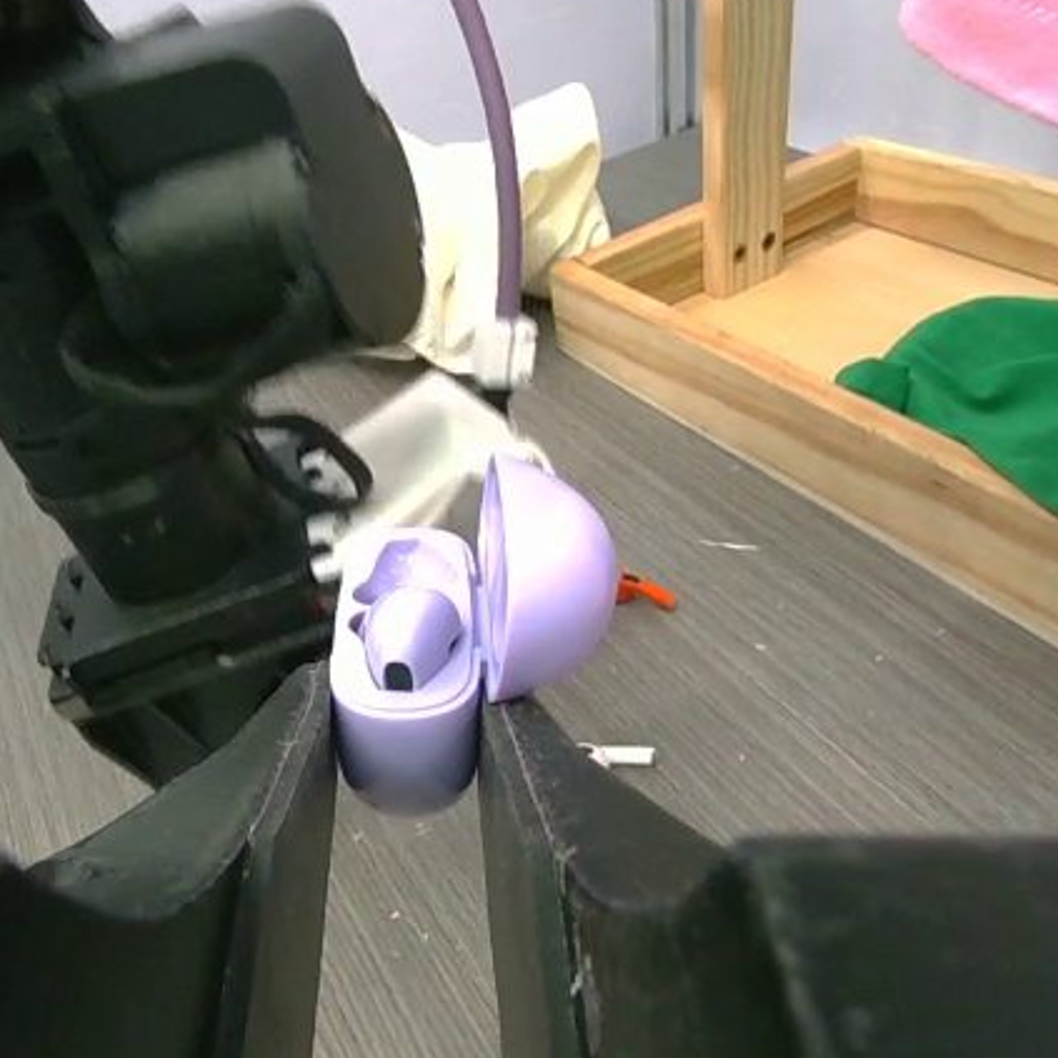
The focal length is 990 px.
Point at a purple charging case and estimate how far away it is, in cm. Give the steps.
Position in the image: (443, 631)
Endpoints: (335, 748), (573, 491)
Span in pixels = √((573 - 335)² + (748 - 491)²) = 350 px
Real span ≈ 4.7 cm
Depth = focal length × real span / span in pixels = 990 × 4.7 / 350 = 13.3 cm
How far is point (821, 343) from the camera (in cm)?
51.8
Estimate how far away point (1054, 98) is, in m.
0.176
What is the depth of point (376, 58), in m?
0.727
